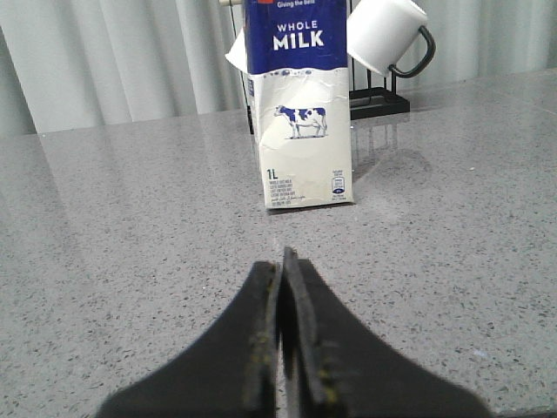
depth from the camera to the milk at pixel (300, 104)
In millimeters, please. 320 millimeters
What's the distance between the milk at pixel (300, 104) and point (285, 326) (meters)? 0.235 meters
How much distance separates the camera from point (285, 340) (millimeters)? 106 millimeters
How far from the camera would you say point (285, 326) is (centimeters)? 10.7 centimeters
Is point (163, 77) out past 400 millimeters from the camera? yes
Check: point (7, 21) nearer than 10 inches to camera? no
